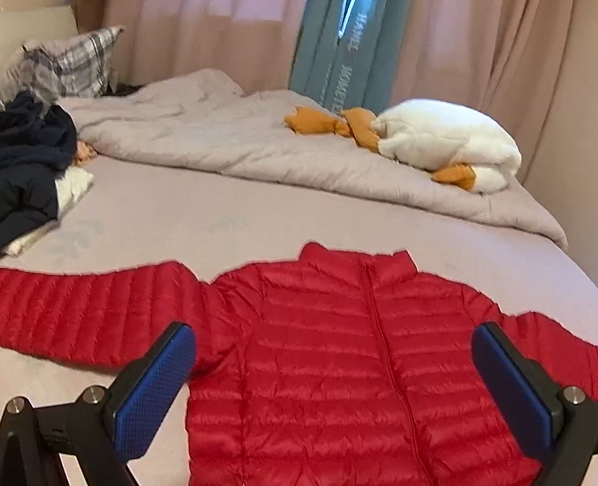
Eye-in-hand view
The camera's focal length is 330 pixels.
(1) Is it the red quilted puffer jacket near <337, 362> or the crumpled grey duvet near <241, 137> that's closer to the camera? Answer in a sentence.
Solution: I'd say the red quilted puffer jacket.
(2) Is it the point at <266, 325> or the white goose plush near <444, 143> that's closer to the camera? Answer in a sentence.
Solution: I'd say the point at <266, 325>.
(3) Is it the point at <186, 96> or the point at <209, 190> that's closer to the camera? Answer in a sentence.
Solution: I'd say the point at <209, 190>.
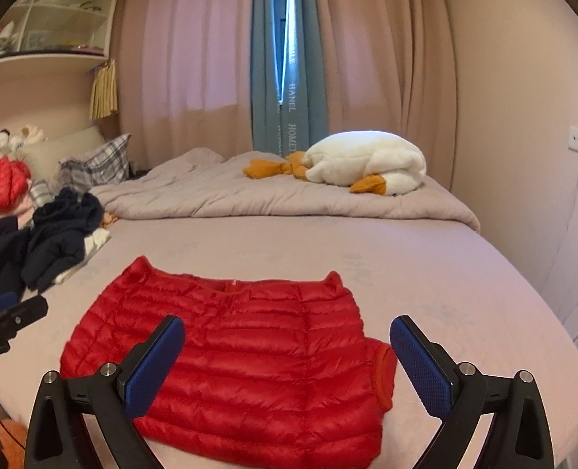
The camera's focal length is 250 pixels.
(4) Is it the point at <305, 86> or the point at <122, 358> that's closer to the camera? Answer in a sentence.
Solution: I'd say the point at <122, 358>.
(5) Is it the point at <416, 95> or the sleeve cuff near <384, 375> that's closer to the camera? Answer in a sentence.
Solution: I'd say the sleeve cuff near <384, 375>.
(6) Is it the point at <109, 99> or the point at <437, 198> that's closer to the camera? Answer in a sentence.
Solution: I'd say the point at <437, 198>.
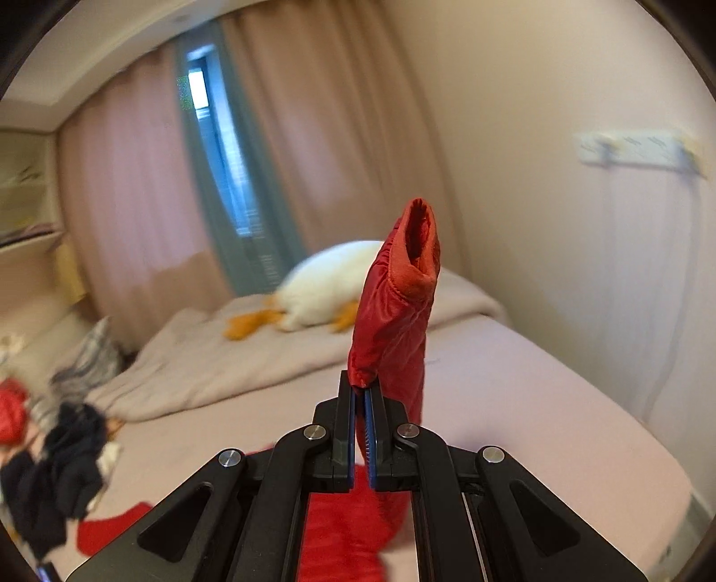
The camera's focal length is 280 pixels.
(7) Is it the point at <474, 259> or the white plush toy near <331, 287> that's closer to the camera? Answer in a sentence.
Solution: I'd say the white plush toy near <331, 287>.
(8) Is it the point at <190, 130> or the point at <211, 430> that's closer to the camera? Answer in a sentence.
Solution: I'd say the point at <211, 430>.
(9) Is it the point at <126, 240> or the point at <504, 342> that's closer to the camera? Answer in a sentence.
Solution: I'd say the point at <504, 342>.
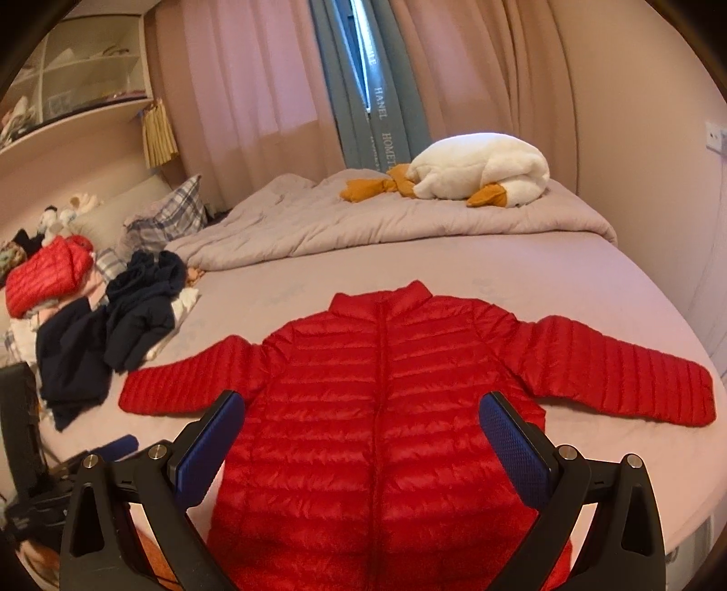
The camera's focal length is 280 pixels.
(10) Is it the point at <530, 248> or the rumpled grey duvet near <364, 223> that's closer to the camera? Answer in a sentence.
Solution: I'd say the point at <530, 248>.
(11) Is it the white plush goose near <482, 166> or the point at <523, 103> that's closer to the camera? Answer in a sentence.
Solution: I'd say the white plush goose near <482, 166>.
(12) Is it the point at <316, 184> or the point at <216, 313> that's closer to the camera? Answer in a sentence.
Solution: I'd say the point at <216, 313>.
